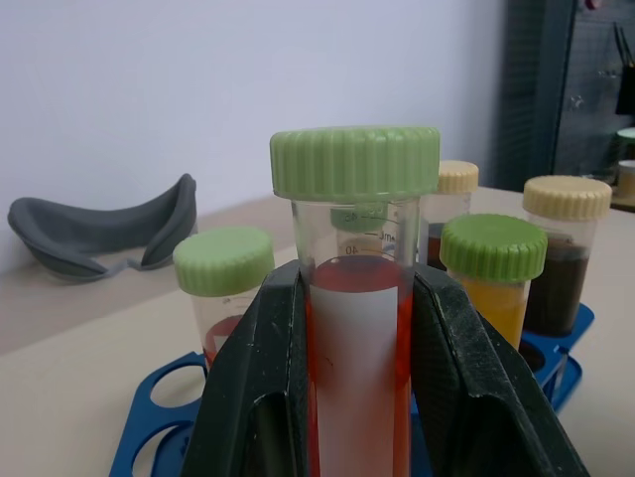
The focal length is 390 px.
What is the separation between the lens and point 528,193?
7.19 inches

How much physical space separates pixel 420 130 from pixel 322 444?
0.232 ft

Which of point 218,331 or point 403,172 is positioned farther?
point 218,331

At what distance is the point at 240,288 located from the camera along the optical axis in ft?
0.451

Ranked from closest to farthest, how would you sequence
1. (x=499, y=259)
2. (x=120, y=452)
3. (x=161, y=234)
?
(x=499, y=259)
(x=120, y=452)
(x=161, y=234)

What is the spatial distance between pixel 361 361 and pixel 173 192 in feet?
1.477

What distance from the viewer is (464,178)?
219mm

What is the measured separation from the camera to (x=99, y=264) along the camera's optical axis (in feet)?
1.356

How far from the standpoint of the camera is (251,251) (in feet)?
0.464

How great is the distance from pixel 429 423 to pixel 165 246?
0.397 metres

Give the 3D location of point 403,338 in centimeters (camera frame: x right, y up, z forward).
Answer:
(1.8, -2.0, 8.1)

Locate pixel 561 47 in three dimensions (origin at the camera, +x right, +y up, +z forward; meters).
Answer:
(0.624, 0.493, 0.994)

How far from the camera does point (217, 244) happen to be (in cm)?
14.4

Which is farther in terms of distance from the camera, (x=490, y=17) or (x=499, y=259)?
(x=490, y=17)

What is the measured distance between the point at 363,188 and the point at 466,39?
991 millimetres

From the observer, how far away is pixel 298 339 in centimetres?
6.9

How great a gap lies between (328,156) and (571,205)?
0.153 meters

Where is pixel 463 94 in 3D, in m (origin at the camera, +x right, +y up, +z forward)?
(0.351, 0.348, 0.940)

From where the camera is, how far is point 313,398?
0.086 m

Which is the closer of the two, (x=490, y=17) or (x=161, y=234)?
(x=161, y=234)

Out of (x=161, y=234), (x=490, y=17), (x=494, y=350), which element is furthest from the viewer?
(x=490, y=17)

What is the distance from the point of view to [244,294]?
14.0 cm
